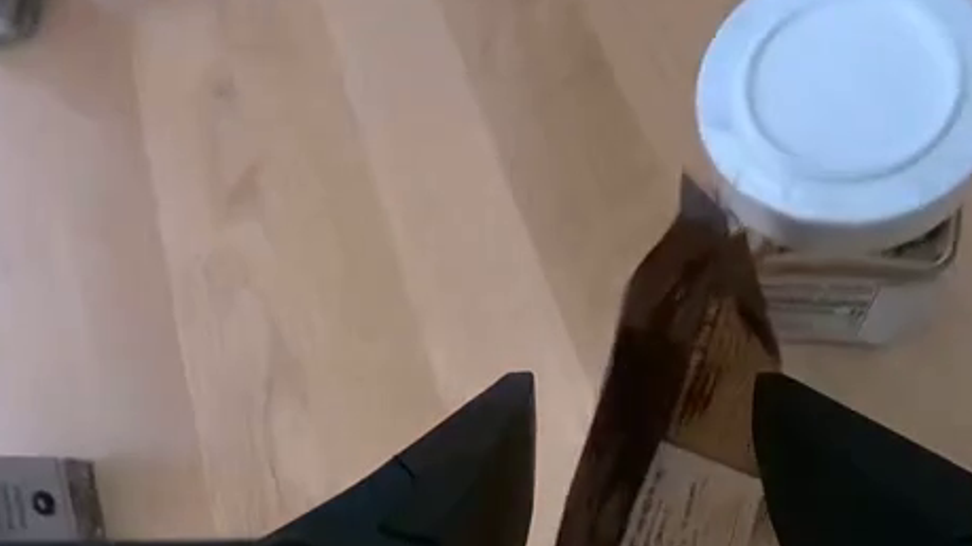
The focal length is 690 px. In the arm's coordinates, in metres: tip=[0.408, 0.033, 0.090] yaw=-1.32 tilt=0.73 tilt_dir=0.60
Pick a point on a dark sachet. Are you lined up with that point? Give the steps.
Dark sachet: pixel (657, 464)
Going straight down, the gripper lands at: (649, 410)
Offset right in the picture ≈ 0.004 m
Offset up in the picture ≈ -0.009 m
Picture right, in the arm's axes = (cos(yaw), sin(yaw)) = (cos(-1.32), sin(-1.32)) = (0.248, -0.969)
Picture up, in the arm's axes = (-sin(yaw), cos(yaw)) = (0.969, 0.248)
Move = offset right · picture right + offset up · picture up = 0.004 · (0.248, -0.969) + (-0.009) · (0.969, 0.248) = (-0.008, -0.006) m
New position = tip + move = (0.408, 0.033) + (-0.008, -0.006) = (0.400, 0.027) m
Distance to move = √((-0.008)² + (-0.006)²) = 0.010 m
Lined up (within 0.02 m)? 0.010 < 0.02, so yes
